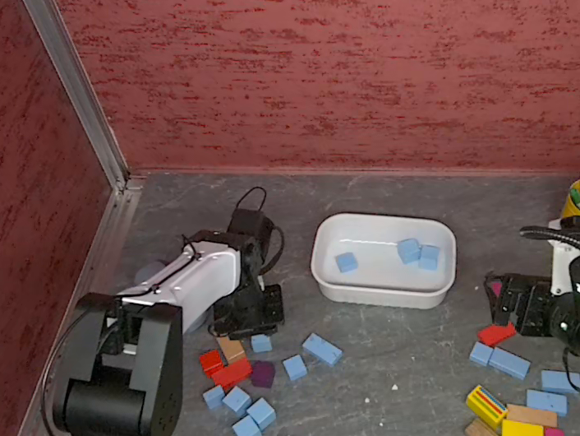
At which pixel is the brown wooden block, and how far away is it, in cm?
(477, 429), 88.6 cm
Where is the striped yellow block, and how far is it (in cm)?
(482, 403), 89.9 cm
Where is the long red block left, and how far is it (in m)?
(210, 363), 0.934 m
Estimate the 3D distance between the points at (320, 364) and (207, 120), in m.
0.528
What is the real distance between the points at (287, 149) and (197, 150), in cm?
18.6
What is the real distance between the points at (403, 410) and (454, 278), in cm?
22.9
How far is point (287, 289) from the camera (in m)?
1.060
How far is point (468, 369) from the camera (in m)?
0.964
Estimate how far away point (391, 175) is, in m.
1.244
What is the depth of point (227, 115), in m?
1.144
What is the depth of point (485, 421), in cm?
89.5
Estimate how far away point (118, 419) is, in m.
0.510
